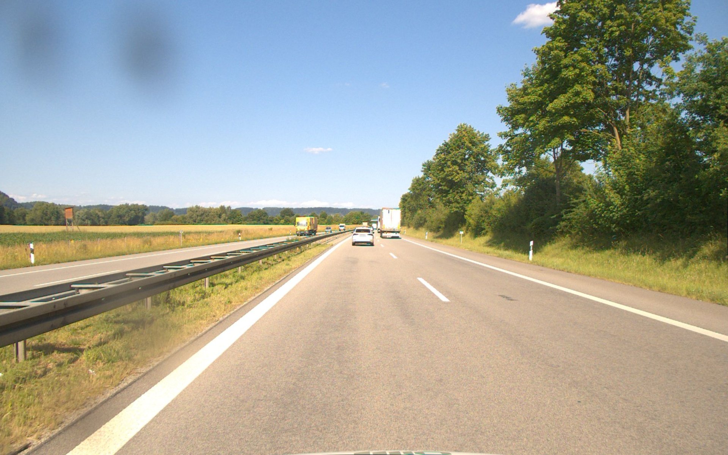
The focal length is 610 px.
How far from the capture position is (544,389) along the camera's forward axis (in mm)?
5856

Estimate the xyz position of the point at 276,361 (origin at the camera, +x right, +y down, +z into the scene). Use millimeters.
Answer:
(-1066, 1486, 6953)

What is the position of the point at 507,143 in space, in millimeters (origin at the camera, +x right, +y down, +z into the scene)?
(9323, -5211, 41397)

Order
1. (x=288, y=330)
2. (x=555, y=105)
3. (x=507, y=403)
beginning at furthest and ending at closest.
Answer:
(x=555, y=105)
(x=288, y=330)
(x=507, y=403)

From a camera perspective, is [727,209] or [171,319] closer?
[171,319]

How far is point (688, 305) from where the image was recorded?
1293 centimetres

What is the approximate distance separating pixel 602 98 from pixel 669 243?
10.9 meters

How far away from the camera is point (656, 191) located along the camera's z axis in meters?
24.1

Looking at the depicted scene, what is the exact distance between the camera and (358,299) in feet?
42.4

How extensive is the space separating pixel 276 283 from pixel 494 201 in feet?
146

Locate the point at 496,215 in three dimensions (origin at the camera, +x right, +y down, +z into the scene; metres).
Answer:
(10.36, -0.61, 50.32)

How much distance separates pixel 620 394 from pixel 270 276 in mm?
12981

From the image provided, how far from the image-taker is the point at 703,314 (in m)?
11.6

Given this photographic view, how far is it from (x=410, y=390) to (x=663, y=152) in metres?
23.6

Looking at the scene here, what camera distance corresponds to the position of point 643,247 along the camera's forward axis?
85.4ft

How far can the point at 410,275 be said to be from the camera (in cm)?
1934

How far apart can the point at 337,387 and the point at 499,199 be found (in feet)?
165

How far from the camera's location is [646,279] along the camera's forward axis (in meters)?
18.1

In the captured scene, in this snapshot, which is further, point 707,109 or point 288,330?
point 707,109

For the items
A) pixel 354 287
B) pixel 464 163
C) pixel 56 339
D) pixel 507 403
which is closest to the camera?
pixel 507 403

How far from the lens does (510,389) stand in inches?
230

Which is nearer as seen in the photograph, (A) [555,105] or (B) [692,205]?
(B) [692,205]

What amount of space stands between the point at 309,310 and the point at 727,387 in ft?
22.4
